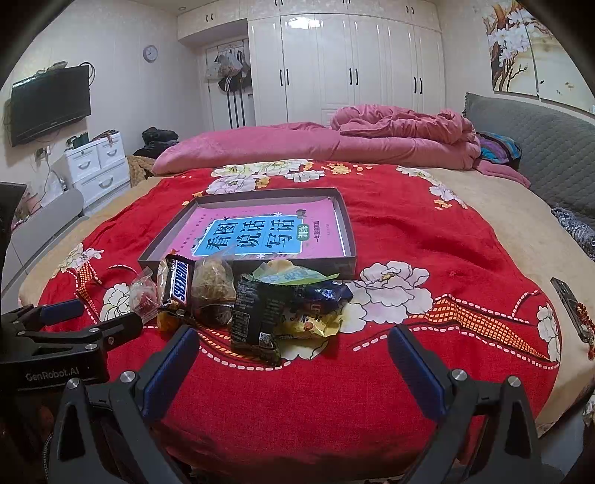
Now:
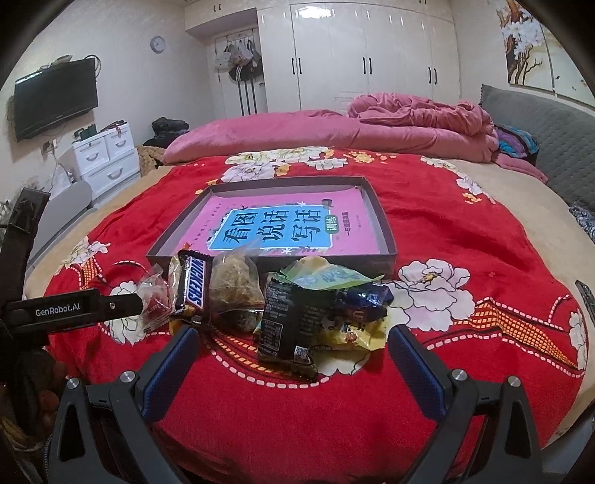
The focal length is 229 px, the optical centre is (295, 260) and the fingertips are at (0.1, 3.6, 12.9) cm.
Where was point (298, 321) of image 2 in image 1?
[262, 311]
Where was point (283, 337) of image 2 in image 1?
[250, 325]
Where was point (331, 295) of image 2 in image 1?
[291, 290]
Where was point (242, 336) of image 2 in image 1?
[219, 327]
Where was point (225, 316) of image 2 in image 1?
[205, 310]
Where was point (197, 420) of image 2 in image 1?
[180, 402]
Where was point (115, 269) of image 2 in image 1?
[109, 273]
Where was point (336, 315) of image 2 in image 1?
[297, 309]
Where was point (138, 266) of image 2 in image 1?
[130, 270]
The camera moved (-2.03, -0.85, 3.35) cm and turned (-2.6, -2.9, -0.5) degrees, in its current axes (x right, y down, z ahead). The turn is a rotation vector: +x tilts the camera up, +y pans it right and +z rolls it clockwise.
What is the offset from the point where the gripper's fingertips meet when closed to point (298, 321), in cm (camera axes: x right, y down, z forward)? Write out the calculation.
Same point in image 1: (262, 311)
Lens distortion: small
Without the rotation = (262, 311) rotated by (2.6, 2.9, 0.5) degrees = (274, 300)
Shift in x = 274 - 298 = -24 px
Pixels from centre = 274 - 295 = -21 px
Depth = (focal length * move right - pixels from centre * move ahead) / shift = (229 * (-2.03) - (-21) * 3.35) / (-24) = (-464.87 - (-70.35)) / (-24) = -394.52 / (-24) = 16.4 cm
Right of the camera = (x - centre x) * depth / focal length = (298 - 295) * 16.4 / 229 = 0.2 cm
Down from the camera = (y - centre y) * depth / focal length = (321 - 260) * 16.4 / 229 = 4.4 cm
From the fingertips = (right, down, depth) - fingertips = (0.2, 4.4, 16.4) - (0.1, 3.6, 12.9) = (0.1, 0.8, 3.5) cm
Would closing now pinch that exact spot? no
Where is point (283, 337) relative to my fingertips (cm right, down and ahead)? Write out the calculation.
Same point in image 1: (250, 325)
Lens distortion: small
Without the rotation = (250, 325) rotated by (2.6, 2.9, 0.5) degrees = (262, 313)
Shift in y = 313 - 337 = -24 px
Pixels from centre = 313 - 260 = 53 px
Depth = (focal length * move down - pixels from centre * move ahead) / shift = (229 * (-0.85) - 53 * 3.35) / (-24) = (-194.65 - 177.55) / (-24) = -372.2 / (-24) = 15.5 cm
Right of the camera ~ -0.8 cm
Down from the camera ~ 5.4 cm
From the fingertips = (right, down, depth) - fingertips = (-0.8, 5.4, 15.5) - (0.1, 3.6, 12.9) = (-0.9, 1.8, 2.6) cm
Would closing now pinch that exact spot? no
